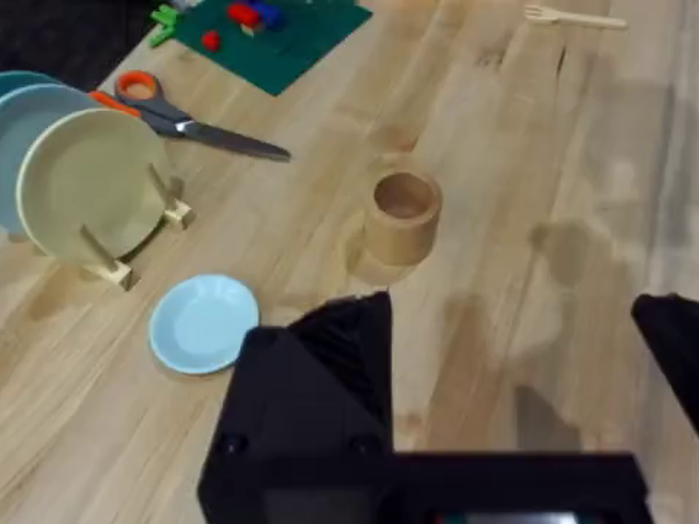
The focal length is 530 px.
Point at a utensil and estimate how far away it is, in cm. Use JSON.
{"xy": [169, 121], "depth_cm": 48.8}
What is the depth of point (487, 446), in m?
0.365
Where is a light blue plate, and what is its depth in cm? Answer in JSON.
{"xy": [204, 315], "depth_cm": 40.1}
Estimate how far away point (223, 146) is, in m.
0.484
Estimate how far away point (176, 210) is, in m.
0.433
